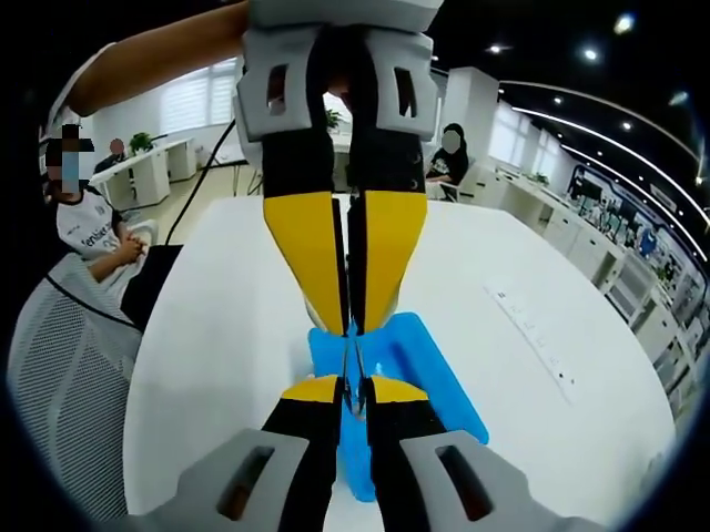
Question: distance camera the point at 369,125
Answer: It's roughly 6.6 centimeters from the lens.

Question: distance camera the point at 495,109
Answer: It's roughly 311.9 centimeters from the lens.

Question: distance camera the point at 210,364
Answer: It's roughly 21.1 centimeters from the lens.

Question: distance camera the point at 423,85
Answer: It's roughly 6.6 centimeters from the lens.

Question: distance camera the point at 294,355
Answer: It's roughly 24.7 centimeters from the lens.

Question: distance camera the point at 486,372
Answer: It's roughly 25.1 centimeters from the lens.

